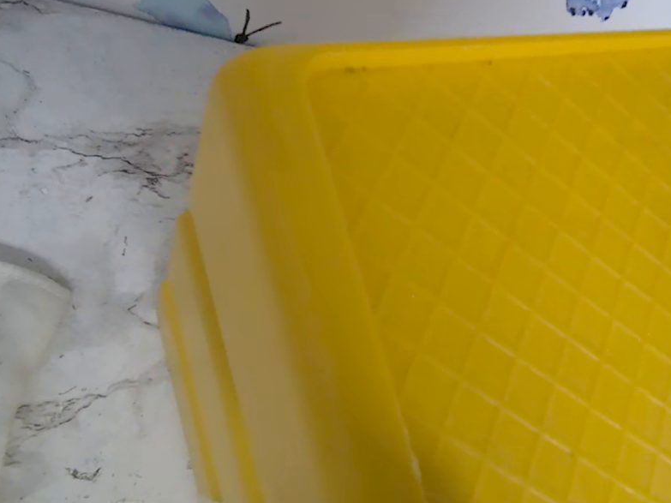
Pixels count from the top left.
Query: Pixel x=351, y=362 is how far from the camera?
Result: 9.4 centimetres
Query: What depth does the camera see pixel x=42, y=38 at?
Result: 32.3 centimetres
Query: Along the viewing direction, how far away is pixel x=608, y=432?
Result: 11.2 centimetres
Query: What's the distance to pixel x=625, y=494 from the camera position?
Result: 10.8 centimetres
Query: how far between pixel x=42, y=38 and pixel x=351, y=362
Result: 30.0 centimetres
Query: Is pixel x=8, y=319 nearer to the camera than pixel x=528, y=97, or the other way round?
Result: pixel x=528, y=97
